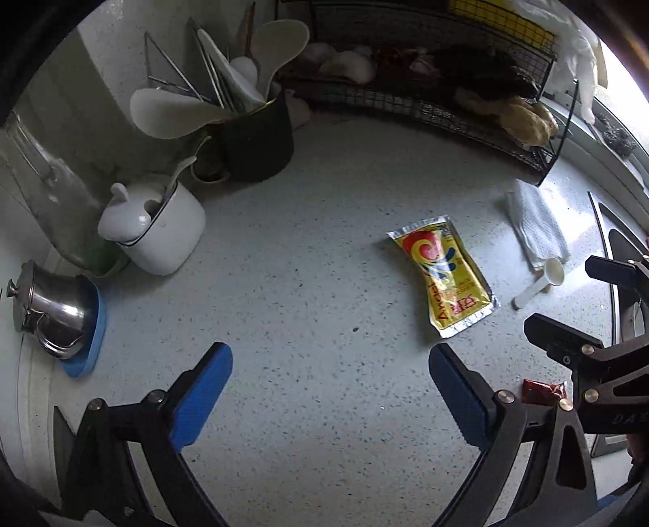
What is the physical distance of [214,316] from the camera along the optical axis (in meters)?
0.193

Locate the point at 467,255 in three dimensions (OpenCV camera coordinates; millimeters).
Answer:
(122, -16, 193)

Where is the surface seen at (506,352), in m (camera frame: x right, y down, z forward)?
(0.148, 0.066, 0.161)

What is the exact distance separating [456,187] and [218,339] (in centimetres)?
27.7

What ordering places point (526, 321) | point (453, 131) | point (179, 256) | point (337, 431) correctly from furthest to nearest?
point (453, 131), point (179, 256), point (337, 431), point (526, 321)

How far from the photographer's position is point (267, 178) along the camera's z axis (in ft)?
0.835

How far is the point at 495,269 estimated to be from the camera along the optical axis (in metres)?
0.192

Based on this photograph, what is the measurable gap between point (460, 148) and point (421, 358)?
0.266 metres

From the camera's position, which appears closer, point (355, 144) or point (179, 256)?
point (179, 256)

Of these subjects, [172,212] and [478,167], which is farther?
[478,167]

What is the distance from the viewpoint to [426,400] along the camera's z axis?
0.508 ft

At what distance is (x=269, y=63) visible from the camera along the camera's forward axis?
192mm

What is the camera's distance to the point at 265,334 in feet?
0.607

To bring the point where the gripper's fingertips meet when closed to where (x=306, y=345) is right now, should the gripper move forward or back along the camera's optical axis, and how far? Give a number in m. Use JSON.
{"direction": "forward", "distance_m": 0.049}

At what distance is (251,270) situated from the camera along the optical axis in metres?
0.209

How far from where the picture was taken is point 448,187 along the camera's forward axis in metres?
0.234

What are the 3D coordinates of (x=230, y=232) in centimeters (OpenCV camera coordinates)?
(-9.7, -4.0, 22.8)

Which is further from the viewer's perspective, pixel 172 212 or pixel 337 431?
pixel 172 212

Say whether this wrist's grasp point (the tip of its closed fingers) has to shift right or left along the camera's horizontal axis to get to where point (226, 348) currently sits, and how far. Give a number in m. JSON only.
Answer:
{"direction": "left", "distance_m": 0.046}

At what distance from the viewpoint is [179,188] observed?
18.2cm

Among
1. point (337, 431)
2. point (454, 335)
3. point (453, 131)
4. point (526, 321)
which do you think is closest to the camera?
point (526, 321)

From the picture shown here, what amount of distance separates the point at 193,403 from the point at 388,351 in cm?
13.9

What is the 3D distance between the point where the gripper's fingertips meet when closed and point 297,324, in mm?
61

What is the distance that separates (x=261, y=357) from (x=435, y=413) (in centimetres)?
13.8

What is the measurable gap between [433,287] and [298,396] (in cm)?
13.1

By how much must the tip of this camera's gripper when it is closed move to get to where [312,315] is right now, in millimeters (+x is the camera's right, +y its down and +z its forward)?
(-13, -2, 59)

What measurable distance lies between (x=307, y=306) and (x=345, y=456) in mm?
120
